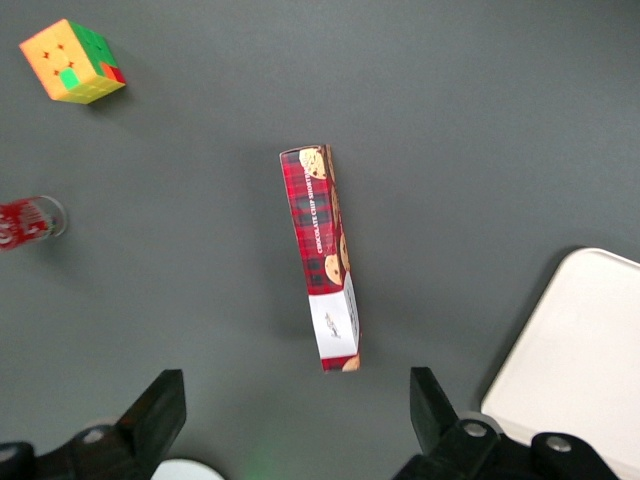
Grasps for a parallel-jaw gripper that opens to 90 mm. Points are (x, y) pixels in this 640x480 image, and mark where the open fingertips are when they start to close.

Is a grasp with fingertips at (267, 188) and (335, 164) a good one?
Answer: No

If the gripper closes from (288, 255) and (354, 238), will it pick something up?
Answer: Yes

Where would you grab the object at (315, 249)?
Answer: [[297, 264], [349, 255]]

